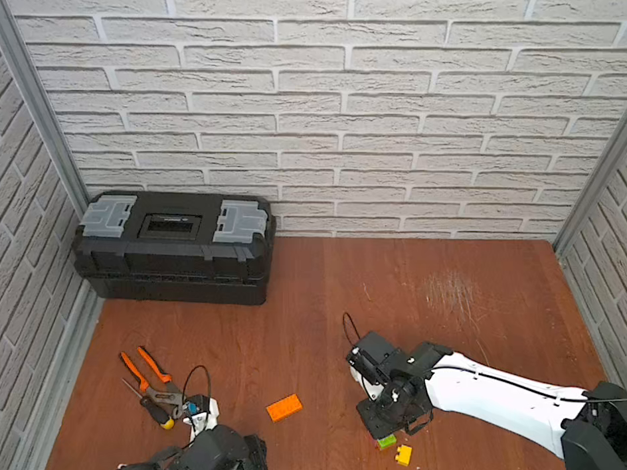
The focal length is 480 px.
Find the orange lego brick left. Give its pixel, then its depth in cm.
(290, 404), 94.7 cm
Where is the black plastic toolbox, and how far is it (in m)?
(178, 246), 0.984 m
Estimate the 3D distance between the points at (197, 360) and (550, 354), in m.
0.755
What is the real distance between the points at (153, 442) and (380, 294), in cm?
58.9
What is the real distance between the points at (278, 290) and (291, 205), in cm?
21.4
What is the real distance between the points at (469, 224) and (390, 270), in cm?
24.5
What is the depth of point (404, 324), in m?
1.082
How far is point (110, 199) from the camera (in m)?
1.070
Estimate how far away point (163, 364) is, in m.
1.012
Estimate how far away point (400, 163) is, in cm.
109.0
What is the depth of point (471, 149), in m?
1.063
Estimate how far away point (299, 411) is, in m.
0.950
